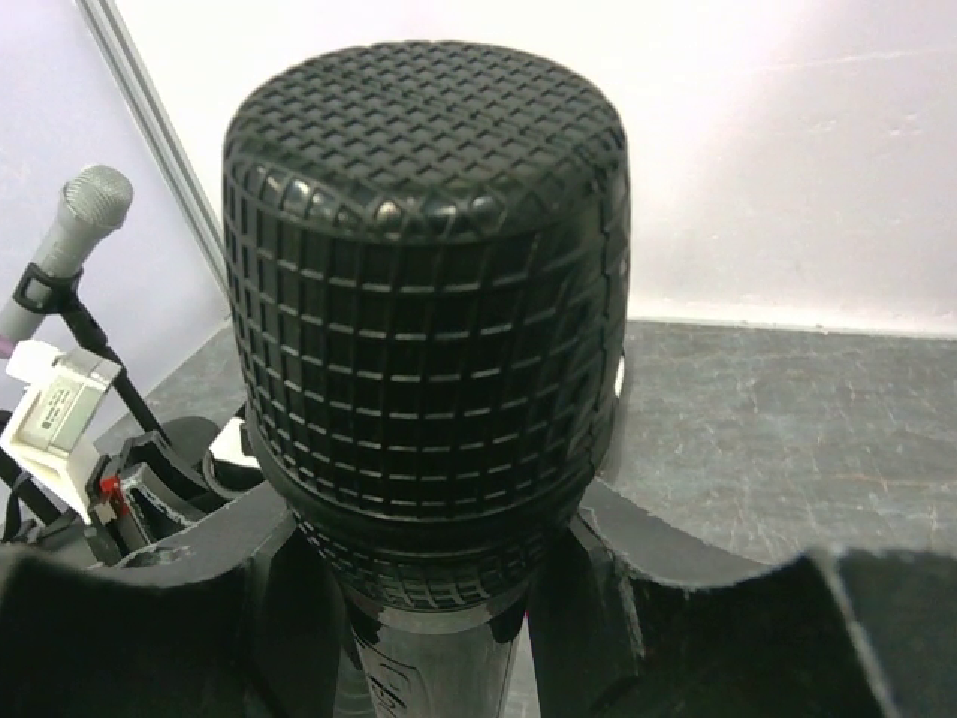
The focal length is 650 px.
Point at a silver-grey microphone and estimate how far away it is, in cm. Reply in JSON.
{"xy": [94, 201], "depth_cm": 49.4}
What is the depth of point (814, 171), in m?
0.557
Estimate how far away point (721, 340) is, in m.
0.627
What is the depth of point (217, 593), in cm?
4.8
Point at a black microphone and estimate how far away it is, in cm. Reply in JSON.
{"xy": [429, 186], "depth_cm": 5.0}
